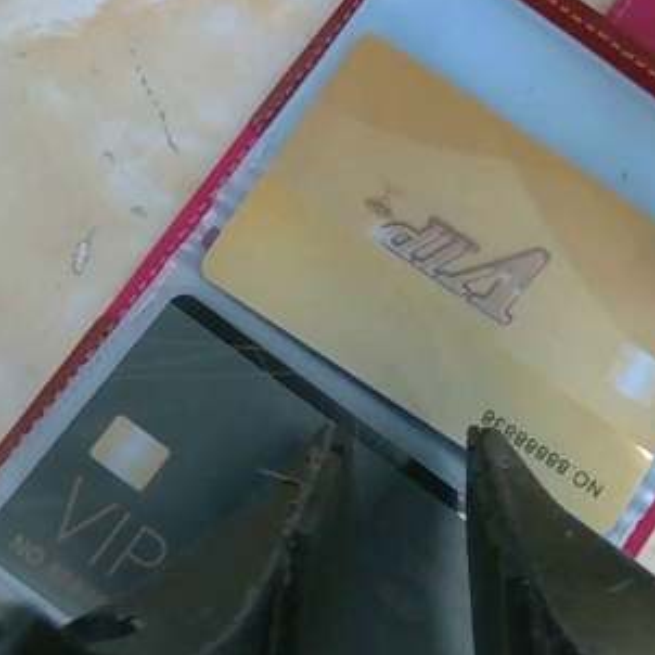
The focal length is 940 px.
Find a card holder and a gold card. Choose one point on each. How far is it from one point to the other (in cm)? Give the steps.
Card holder: at (450, 16), depth: about 17.1 cm
Gold card: at (426, 243), depth: about 16.5 cm
Gap across the image: about 4.2 cm
Depth gap = 17.1 - 16.5 = 0.6 cm
Total distance = sqrt(gap across the image^2 + depth gap^2) = sqrt(4.2^2 + 0.6^2) = 4.2 cm
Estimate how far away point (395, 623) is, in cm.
15.7
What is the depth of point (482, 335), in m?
0.164
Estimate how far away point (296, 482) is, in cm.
11.7
